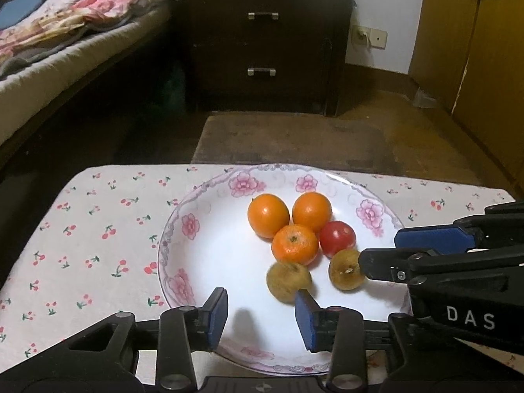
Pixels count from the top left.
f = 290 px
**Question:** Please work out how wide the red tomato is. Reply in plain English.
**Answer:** Maybe 1.1 inches.

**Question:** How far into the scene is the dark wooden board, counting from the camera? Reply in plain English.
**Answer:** The depth is 15.2 inches.

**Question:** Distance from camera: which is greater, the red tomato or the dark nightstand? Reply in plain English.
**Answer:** The dark nightstand is more distant.

